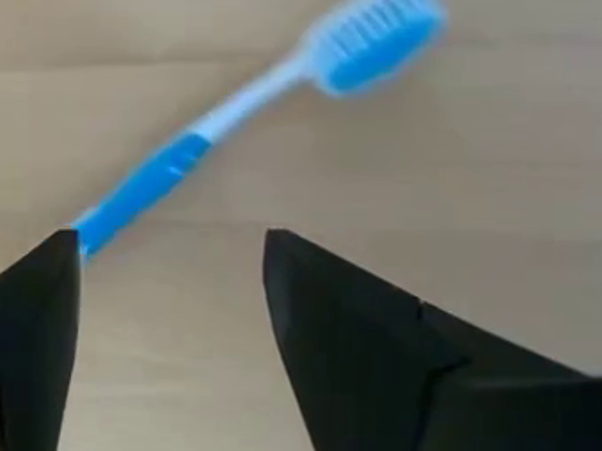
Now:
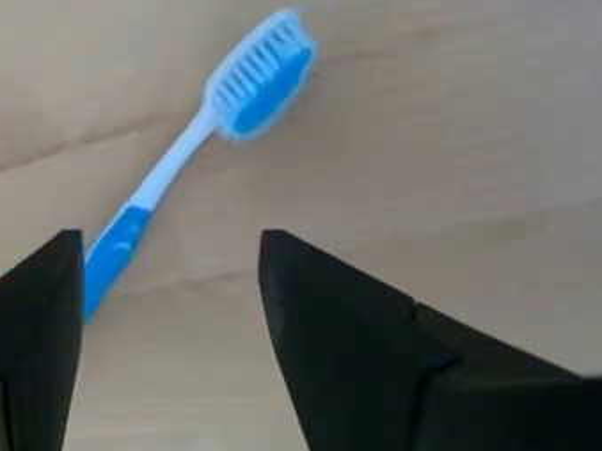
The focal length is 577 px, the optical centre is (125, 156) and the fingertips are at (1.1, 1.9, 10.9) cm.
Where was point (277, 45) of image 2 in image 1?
[405, 8]
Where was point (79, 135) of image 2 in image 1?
[158, 50]
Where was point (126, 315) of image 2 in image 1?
[156, 239]
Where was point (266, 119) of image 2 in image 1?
[367, 79]
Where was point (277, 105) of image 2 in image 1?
[384, 68]
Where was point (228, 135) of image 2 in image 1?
[321, 87]
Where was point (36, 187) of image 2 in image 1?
[98, 91]
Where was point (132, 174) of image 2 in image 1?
[202, 102]
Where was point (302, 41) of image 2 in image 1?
[432, 10]
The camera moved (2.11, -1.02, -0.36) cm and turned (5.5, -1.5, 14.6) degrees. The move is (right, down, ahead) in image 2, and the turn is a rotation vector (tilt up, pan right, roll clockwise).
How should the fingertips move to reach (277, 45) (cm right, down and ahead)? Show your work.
Match in image 1: (405, 8)
Lens distortion: small
Without the rotation = (405, 8) rotated by (-5.5, 1.5, -14.6) degrees = (377, -2)
Parallax in x = 377 − 277 = 100 px
Pixels from centre = 377 − 125 = 252 px
Depth = (focal length × move right − pixels from centre × move ahead) / parallax = (577 × 2.11 − 252 × (-0.36)) / 100 = (1217.47 − (-90.72)) / 100 = 1308.19 / 100 = 13.1 cm
Right of the camera = (x − centre x) × depth / focal length = (277 − 125) × 13.1 / 577 = 3.5 cm
Down from the camera = (y − centre y) × depth / focal length = (45 − 156) × 13.1 / 577 = -2.5 cm
Offset = (right, down, depth) − fingertips = (3.5, -2.5, 13.1) − (1.1, 1.9, 10.9) = (2.4, -4.4, 2.2) cm
Is that point where the fingertips would close? no
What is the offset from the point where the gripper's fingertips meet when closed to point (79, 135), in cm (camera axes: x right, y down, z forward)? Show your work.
Match in image 1: (158, 50)
Lens distortion: small
Without the rotation = (158, 50) rotated by (-5.5, 1.5, -14.6) degrees = (152, 99)
Parallax in x = 152 − 79 = 73 px
Pixels from centre = 152 − 125 = 27 px
Depth = (focal length × move right − pixels from centre × move ahead) / parallax = (577 × 2.11 − 27 × (-0.36)) / 73 = (1217.47 − (-9.72)) / 73 = 1227.19 / 73 = 16.8 cm
Right of the camera = (x − centre x) × depth / focal length = (79 − 125) × 16.8 / 577 = -1.3 cm
Down from the camera = (y − centre y) × depth / focal length = (135 − 156) × 16.8 / 577 = -0.6 cm
Offset = (right, down, depth) − fingertips = (-1.3, -0.6, 16.8) − (1.1, 1.9, 10.9) = (-2.4, -2.5, 5.9) cm
Is that point where the fingertips would close? no
